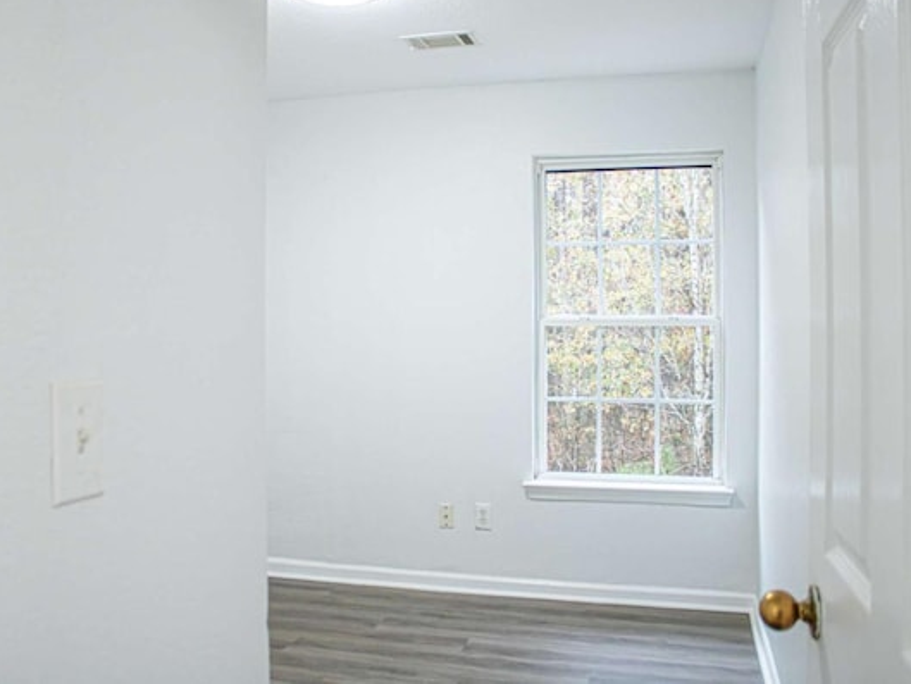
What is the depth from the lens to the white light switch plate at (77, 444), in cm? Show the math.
Opposite edges: (77, 383), (77, 502)
Actual size parallel to the image plane ≈ 13.6 cm
Size in pixels = 502 - 383 = 119 px
Focal length ≈ 870 px
Distance = focal length × actual size / size in pixels = 870 × 13.6 / 119 = 99.4 cm
